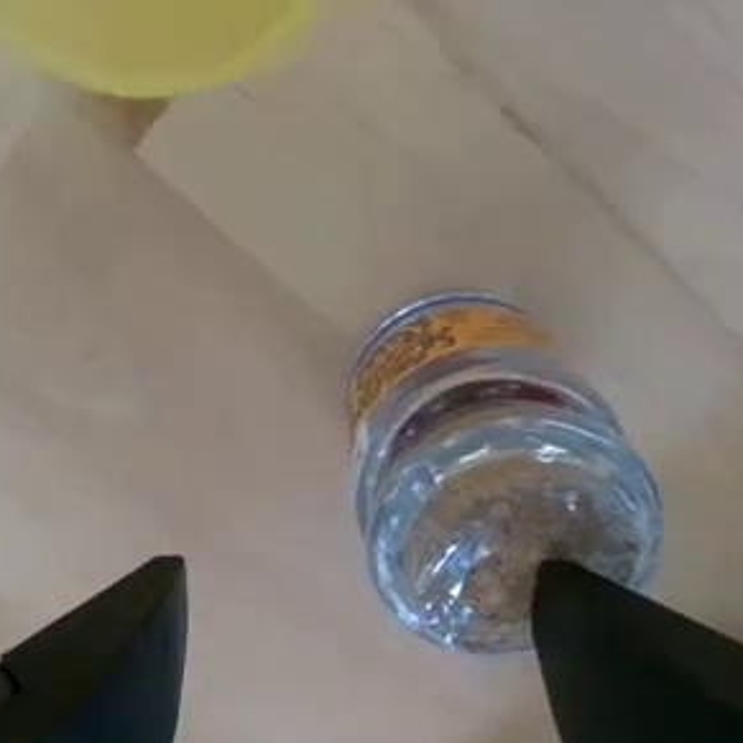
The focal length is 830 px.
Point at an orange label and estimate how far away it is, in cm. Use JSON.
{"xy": [453, 330], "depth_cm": 13.3}
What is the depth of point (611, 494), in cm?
10.6
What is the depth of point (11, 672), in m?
0.072
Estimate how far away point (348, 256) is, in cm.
14.4
